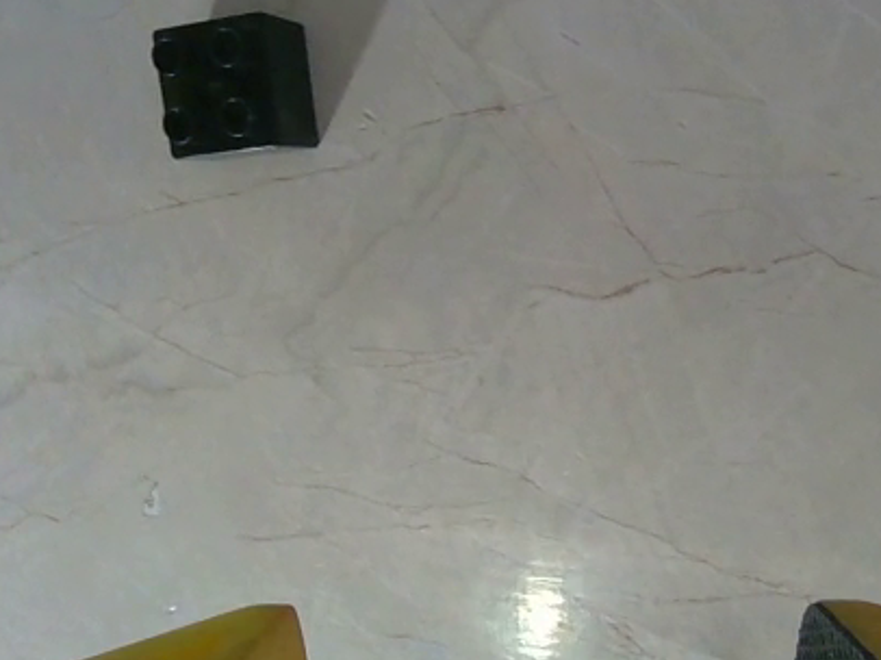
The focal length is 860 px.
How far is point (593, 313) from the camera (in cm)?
21.3
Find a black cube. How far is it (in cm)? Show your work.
Location: (233, 74)
Edge pixels: (164, 96), (308, 76)
Size in the image = √((308 − 164)² + (96 − 76)²) = 145 px
Physical size ≈ 3.5 cm
Distance from the camera = focal length × physical size / size in the image = 860 × 3.5 / 145 = 20.8 cm
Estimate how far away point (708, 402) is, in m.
0.210
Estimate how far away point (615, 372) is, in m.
0.214
